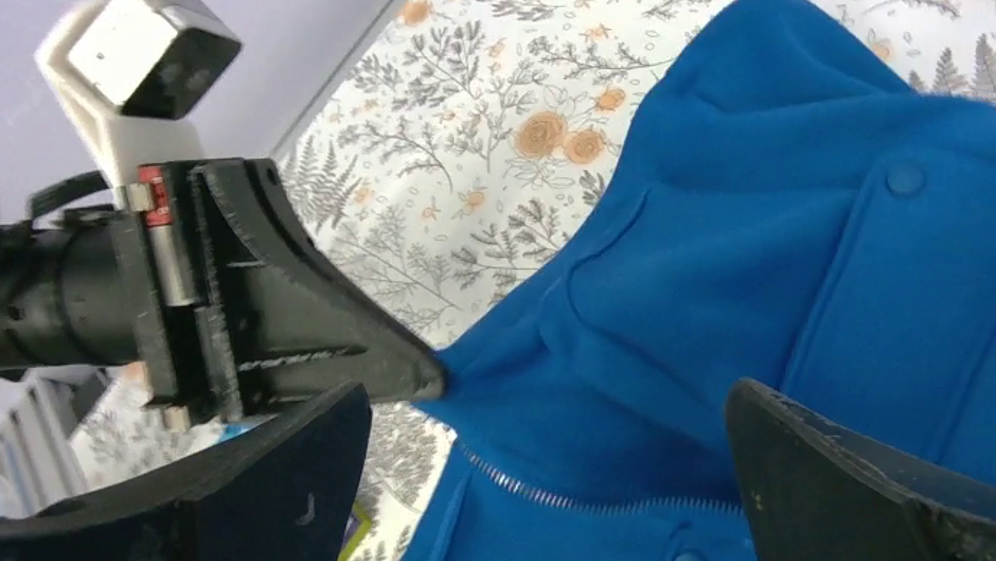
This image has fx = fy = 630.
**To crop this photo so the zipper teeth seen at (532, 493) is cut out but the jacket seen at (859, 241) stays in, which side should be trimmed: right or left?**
left

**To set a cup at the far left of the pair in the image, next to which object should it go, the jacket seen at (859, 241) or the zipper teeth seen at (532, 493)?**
the zipper teeth

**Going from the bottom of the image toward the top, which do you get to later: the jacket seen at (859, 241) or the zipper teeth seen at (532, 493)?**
the jacket

